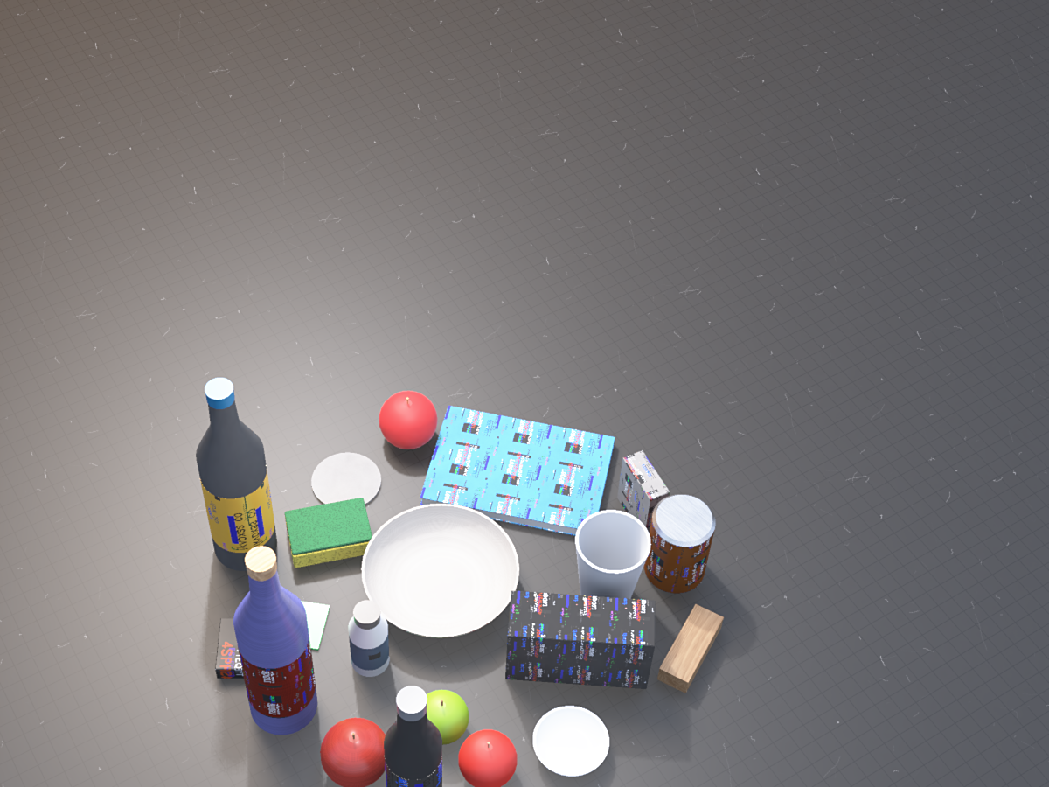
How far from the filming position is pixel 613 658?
5.965ft

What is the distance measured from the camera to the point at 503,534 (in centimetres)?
194.7

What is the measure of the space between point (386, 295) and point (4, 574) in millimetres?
630

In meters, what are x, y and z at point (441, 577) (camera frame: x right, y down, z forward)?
(-0.099, 0.221, 1.949)

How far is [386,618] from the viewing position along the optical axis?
186.6cm

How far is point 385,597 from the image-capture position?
191.7cm

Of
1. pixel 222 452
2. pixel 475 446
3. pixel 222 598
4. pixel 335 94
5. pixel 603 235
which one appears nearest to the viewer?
pixel 222 452

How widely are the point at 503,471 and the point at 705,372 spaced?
32.5cm

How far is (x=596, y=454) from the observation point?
2.06 meters

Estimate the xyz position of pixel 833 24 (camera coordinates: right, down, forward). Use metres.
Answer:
(0.503, -0.599, 2.644)

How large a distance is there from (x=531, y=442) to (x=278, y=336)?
1.262ft

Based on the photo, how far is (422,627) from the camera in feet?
6.22

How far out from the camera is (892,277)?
7.527 ft

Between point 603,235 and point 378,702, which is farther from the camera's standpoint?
point 603,235

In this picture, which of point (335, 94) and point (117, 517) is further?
point (335, 94)

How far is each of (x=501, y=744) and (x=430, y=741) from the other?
139 millimetres

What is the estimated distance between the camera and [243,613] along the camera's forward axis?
5.469ft
